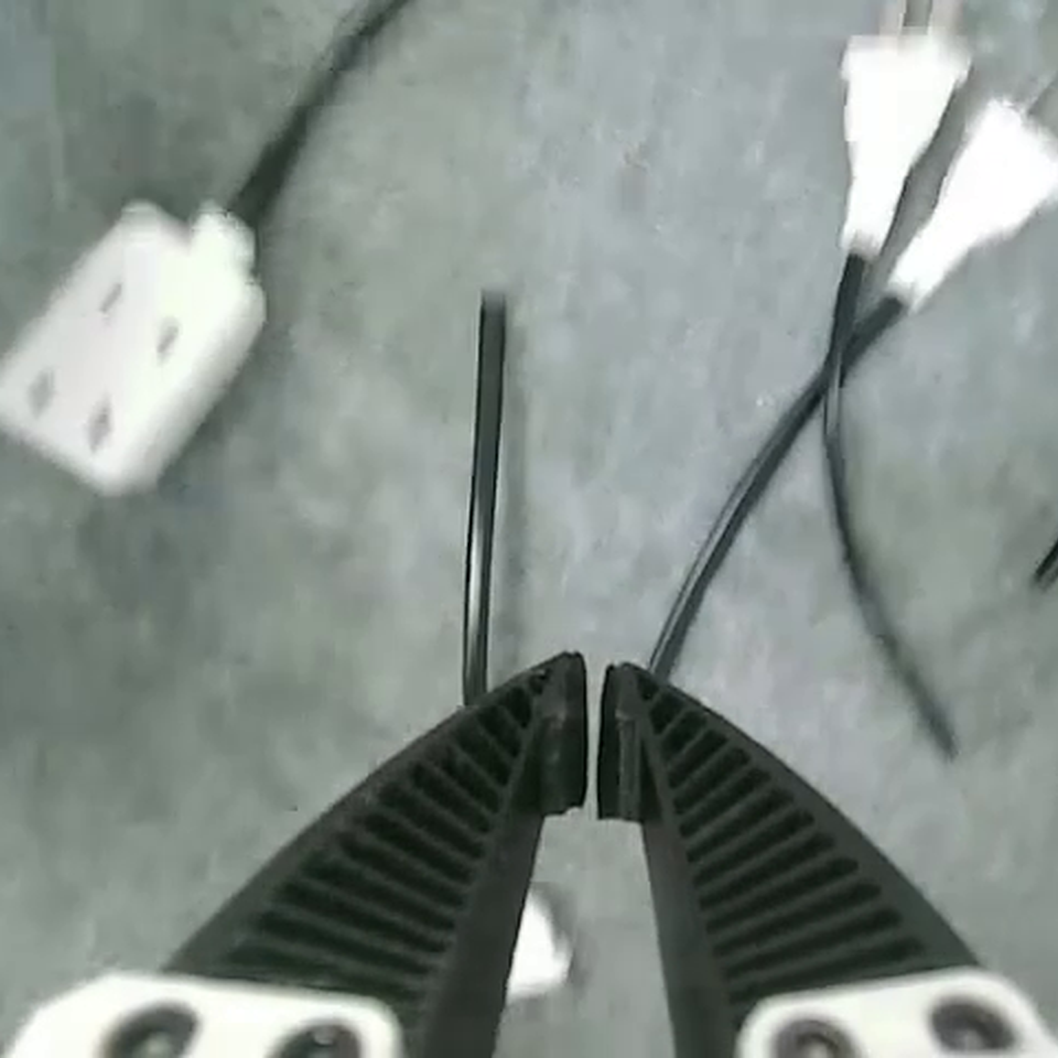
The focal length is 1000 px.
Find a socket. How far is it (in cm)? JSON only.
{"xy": [126, 344], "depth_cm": 20.2}
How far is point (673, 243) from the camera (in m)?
0.218
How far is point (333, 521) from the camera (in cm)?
22.9
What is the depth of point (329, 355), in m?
0.221
